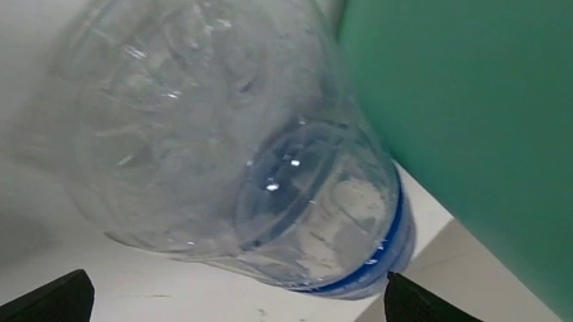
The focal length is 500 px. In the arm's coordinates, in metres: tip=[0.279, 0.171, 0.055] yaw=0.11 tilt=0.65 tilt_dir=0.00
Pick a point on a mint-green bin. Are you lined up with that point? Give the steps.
Mint-green bin: pixel (504, 38)
Where the gripper would land, going straight down: (157, 185)
Offset right in the picture: about 0.069 m
Offset up in the picture: about 0.064 m
Picture right, in the arm's axes = (cos(yaw), sin(yaw)) = (cos(0.11), sin(0.11)) = (0.994, 0.110)
Picture up, in the arm's axes = (-sin(yaw), cos(yaw)) = (-0.110, 0.994)
Move = offset right * picture right + offset up * picture up = 0.069 * (0.994, 0.110) + 0.064 * (-0.110, 0.994) = (0.062, 0.071) m
Target = tip + move = (0.279, 0.171) + (0.062, 0.071) = (0.341, 0.242) m
Distance to move = sqrt(0.062^2 + 0.071^2) = 0.094 m
Lined up (within 0.02 m)? 0.094 >= 0.02, so no
